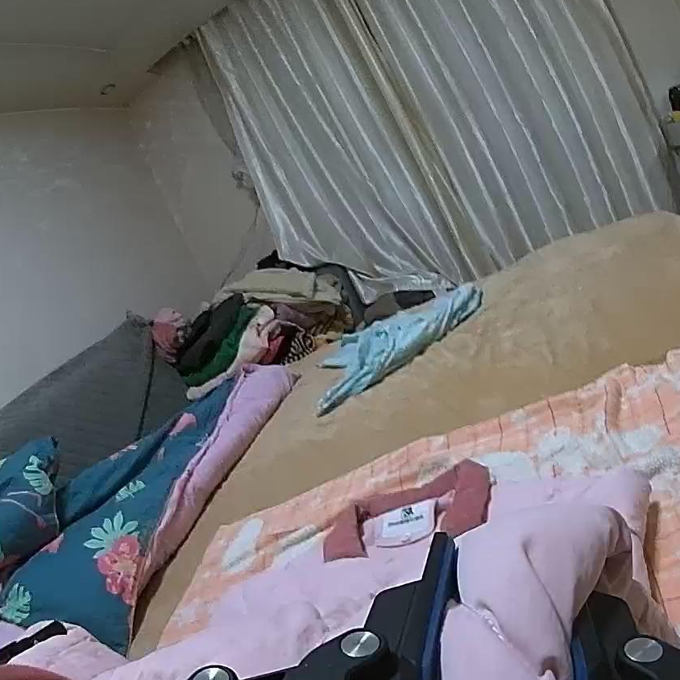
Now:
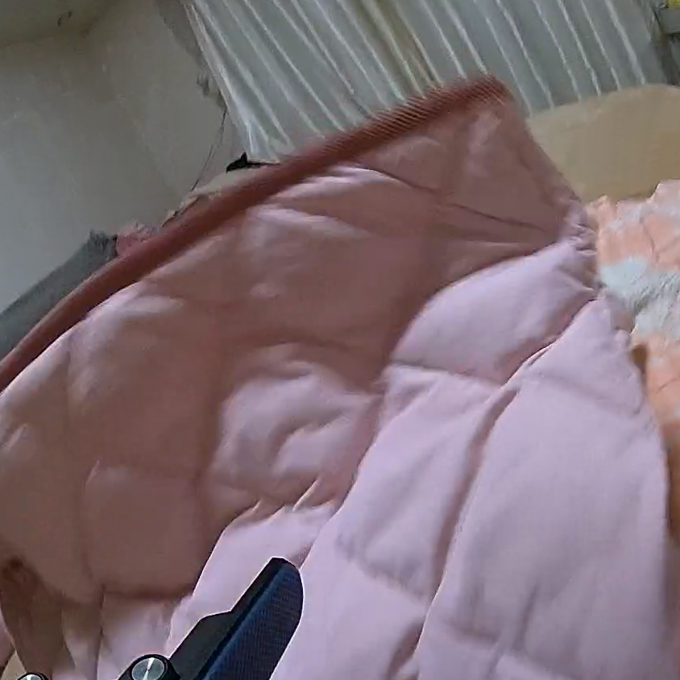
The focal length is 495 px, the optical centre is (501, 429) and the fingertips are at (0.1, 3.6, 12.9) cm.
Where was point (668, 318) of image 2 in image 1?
[674, 483]
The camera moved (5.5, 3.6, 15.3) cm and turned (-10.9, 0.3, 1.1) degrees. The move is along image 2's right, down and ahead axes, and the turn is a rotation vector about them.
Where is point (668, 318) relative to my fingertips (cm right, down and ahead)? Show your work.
In image 1: (674, 483)
Lens distortion: too large to triangulate
Estimated depth ≈ 31.6 cm
Right of the camera ≈ 11.3 cm
Down from the camera ≈ -7.5 cm
Offset = (right, down, depth) - fingertips = (11.3, -7.5, 31.6) - (0.1, 3.6, 12.9) = (11.2, -11.1, 18.7) cm
Would closing now pinch that exact spot? no
